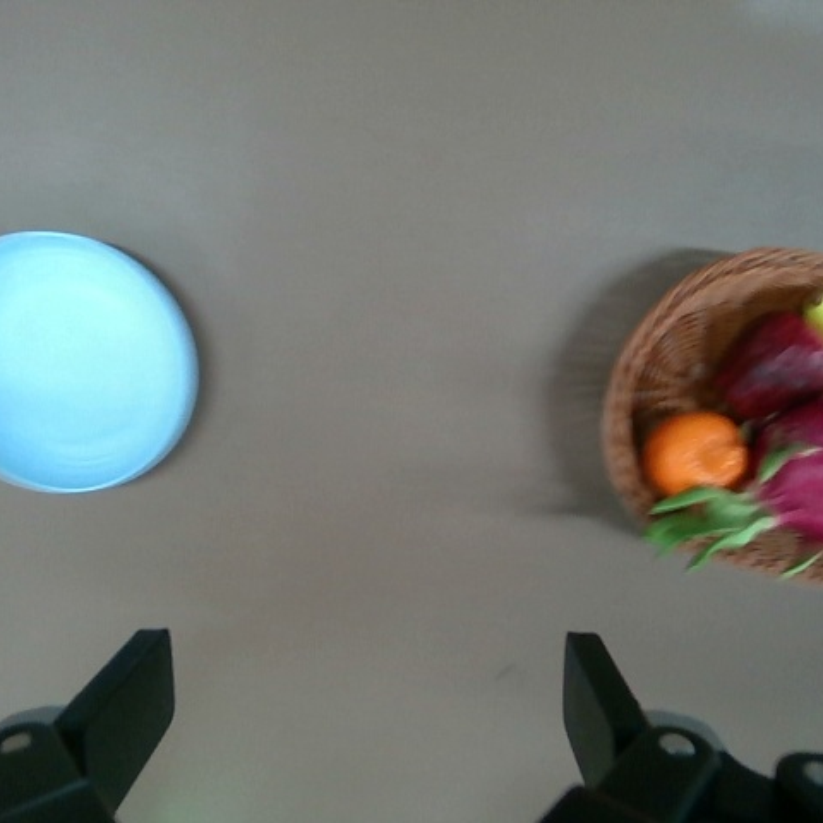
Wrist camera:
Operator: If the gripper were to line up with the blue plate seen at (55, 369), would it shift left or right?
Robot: left
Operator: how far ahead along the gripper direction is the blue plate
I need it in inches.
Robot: 14.0
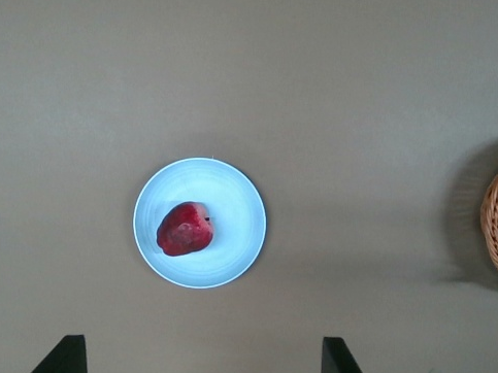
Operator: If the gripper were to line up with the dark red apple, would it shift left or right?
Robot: left
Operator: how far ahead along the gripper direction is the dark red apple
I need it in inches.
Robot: 15.6
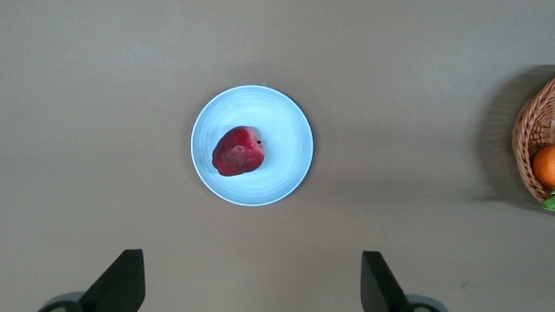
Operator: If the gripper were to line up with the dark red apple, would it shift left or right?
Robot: left
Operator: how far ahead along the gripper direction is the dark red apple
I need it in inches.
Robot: 15.6
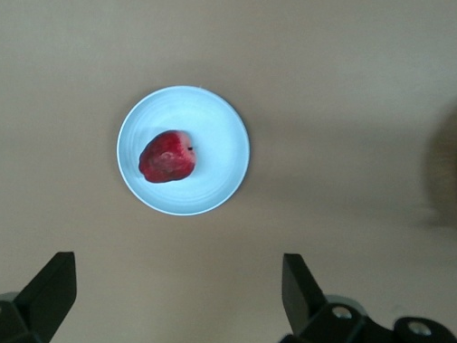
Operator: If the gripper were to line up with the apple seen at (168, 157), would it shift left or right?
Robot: left
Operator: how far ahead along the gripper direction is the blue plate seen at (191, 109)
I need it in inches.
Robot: 14.9
